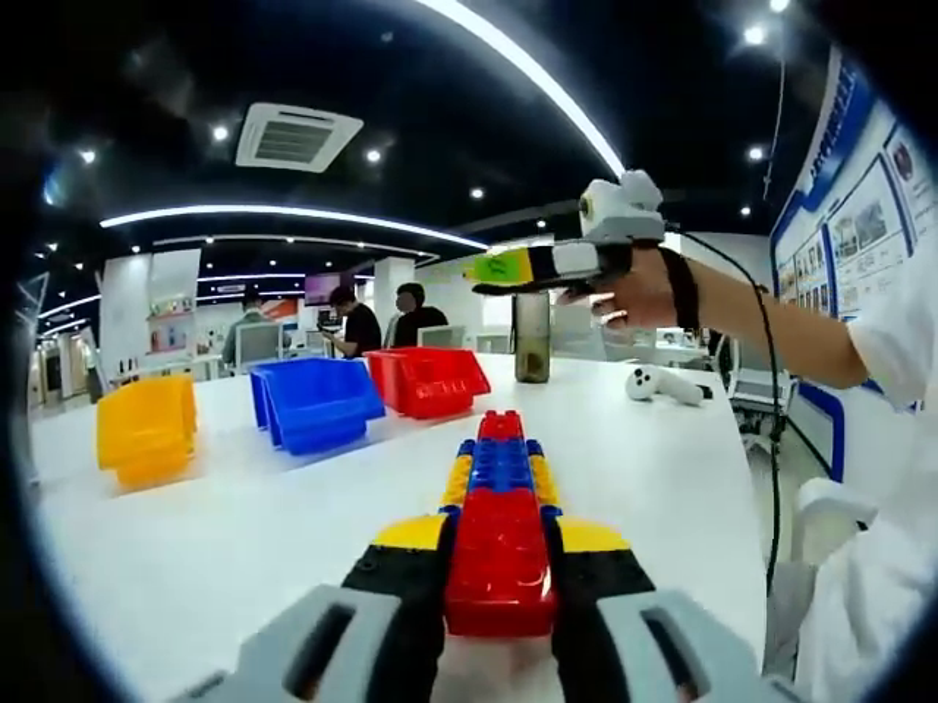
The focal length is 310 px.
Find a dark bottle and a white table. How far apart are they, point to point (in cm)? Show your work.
Dark bottle: pixel (531, 337), depth ~ 61.0 cm
White table: pixel (264, 513), depth ~ 15.1 cm
Gap across the image ~ 29.0 cm
Depth gap = 61.0 - 15.1 = 45.9 cm
Distance = sqrt(gap across the image**2 + depth gap**2) = sqrt(29.0**2 + 45.9**2) = 54.3 cm
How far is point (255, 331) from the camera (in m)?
1.994
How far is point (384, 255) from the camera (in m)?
5.827
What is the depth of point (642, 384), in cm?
44.9
